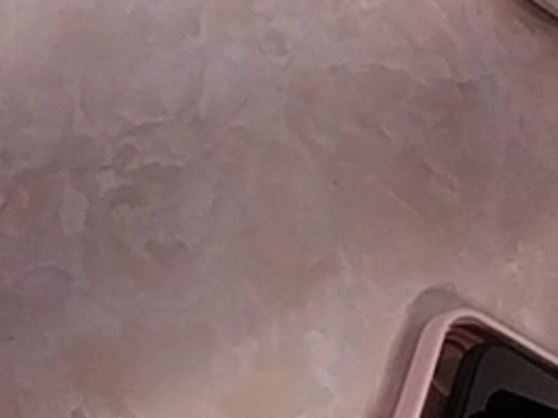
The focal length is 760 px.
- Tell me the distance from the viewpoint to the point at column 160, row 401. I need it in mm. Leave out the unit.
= 195
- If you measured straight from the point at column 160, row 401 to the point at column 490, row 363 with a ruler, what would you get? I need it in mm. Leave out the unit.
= 101
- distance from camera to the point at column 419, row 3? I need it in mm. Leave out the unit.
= 289
